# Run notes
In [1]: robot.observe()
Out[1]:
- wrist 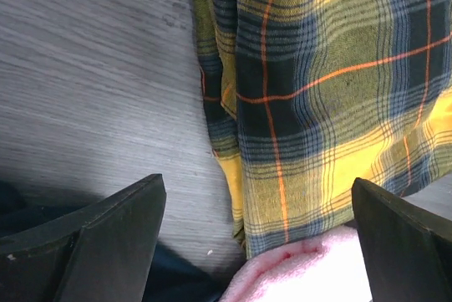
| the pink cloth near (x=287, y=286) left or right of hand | right |
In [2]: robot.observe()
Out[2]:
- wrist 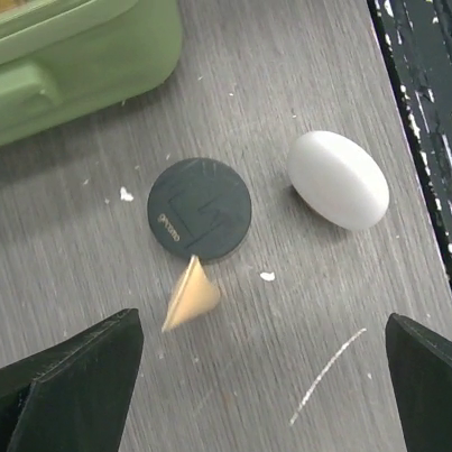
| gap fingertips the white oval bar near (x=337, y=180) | 0.096 meters |
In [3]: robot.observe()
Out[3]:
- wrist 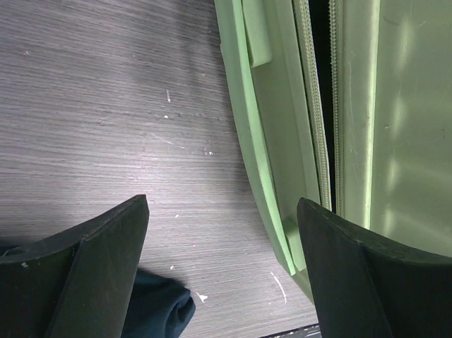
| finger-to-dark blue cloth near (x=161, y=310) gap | 0.178 meters |
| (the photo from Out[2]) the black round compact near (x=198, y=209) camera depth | 0.261 meters |
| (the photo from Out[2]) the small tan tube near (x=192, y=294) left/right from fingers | 0.028 meters left |
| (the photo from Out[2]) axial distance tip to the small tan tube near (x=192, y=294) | 0.021 meters |
